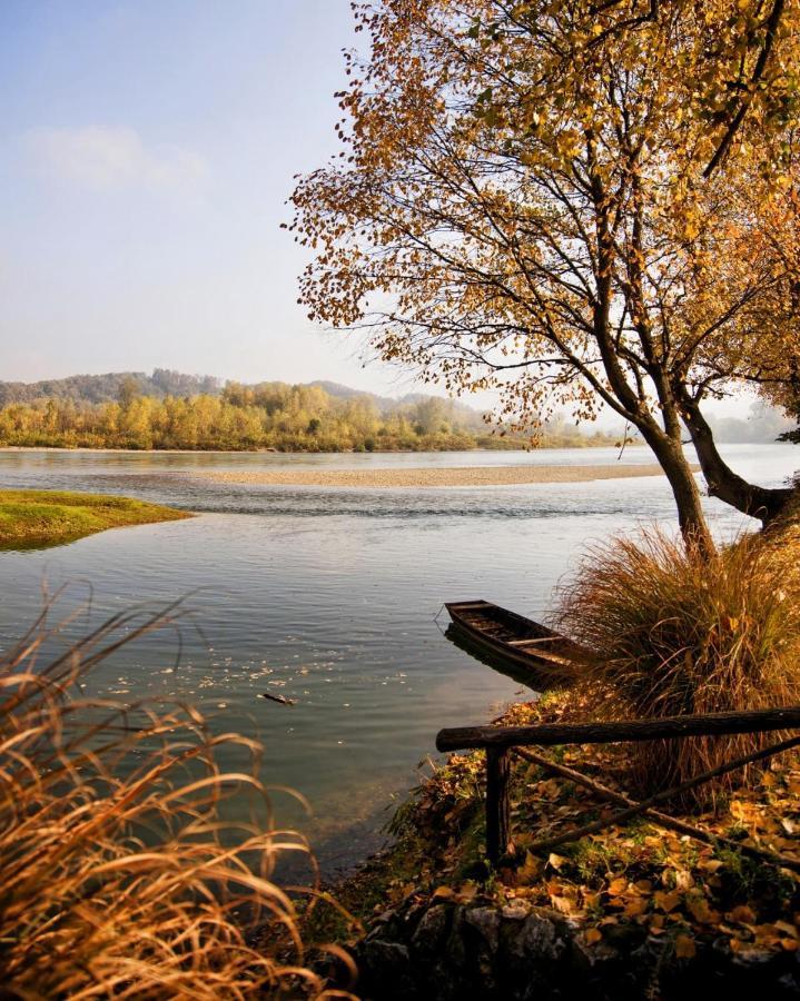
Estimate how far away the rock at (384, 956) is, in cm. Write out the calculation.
Endpoints: (360, 951), (409, 959)
Actual span: about 34.9 cm
Apparent span = sqrt((409 - 360)^2 + (959 - 951)^2) = 50 px
Focal length: about 770 px
Depth = focal length * actual span / apparent span = 770 * 34.9 / 50 = 537.5 cm
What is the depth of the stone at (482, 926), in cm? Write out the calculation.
Endpoints: (492, 908), (492, 951)
Actual span: about 27.9 cm
Apparent span = 951 - 908 = 43 px
Depth = focal length * actual span / apparent span = 770 * 27.9 / 43 = 499.6 cm
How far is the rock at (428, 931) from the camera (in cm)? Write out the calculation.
Endpoints: (447, 904), (420, 950)
Actual span: about 37.0 cm
Apparent span = sqrt((447 - 420)^2 + (950 - 904)^2) = 53 px
Depth = focal length * actual span / apparent span = 770 * 37.0 / 53 = 537.5 cm
